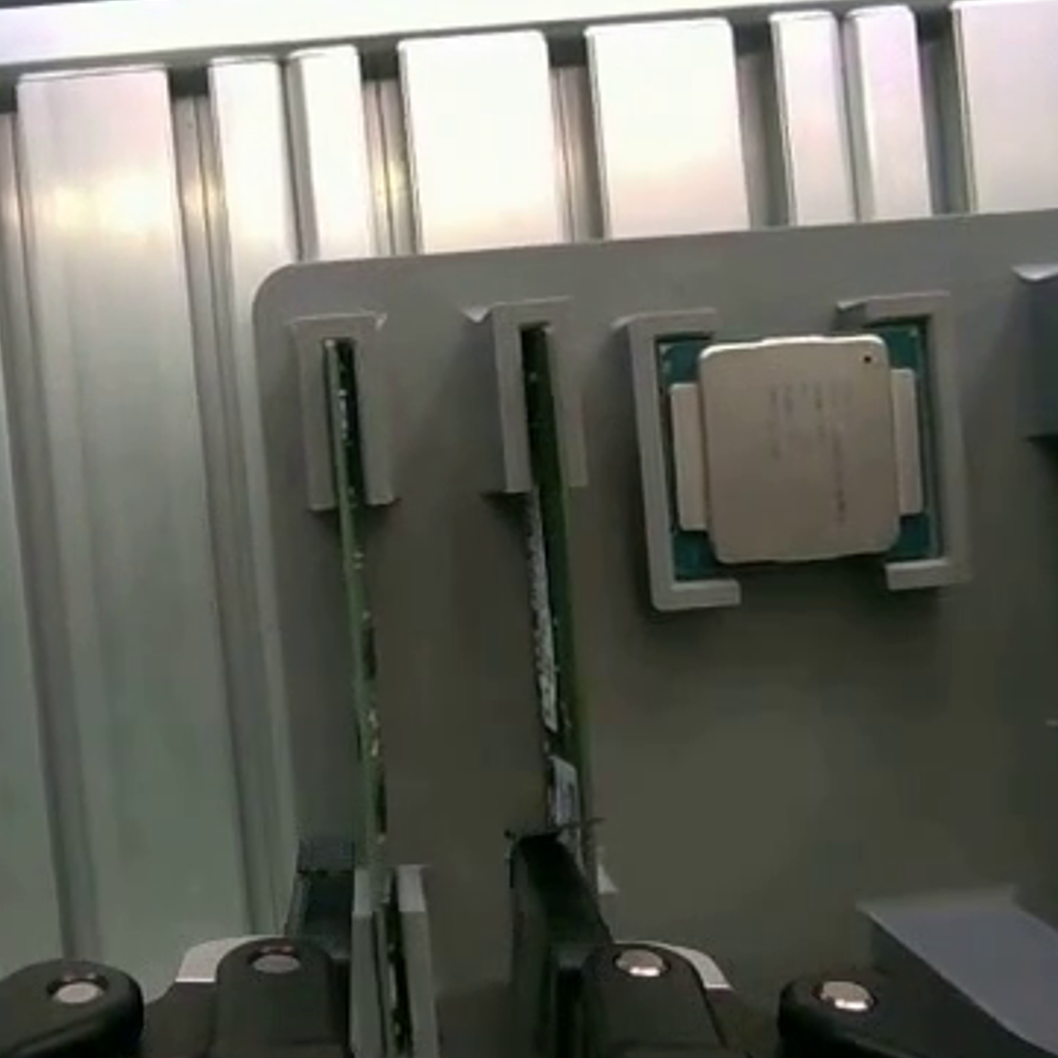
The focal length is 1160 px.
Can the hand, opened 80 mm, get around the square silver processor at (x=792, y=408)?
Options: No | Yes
Yes
